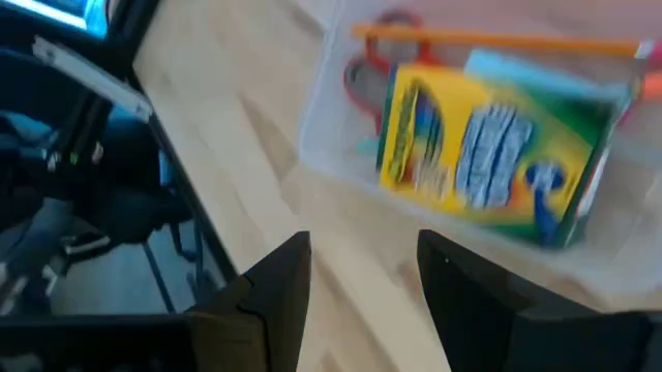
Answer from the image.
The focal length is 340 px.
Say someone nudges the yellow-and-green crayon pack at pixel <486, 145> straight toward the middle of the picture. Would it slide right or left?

left

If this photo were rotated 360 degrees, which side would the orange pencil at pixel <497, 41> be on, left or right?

right

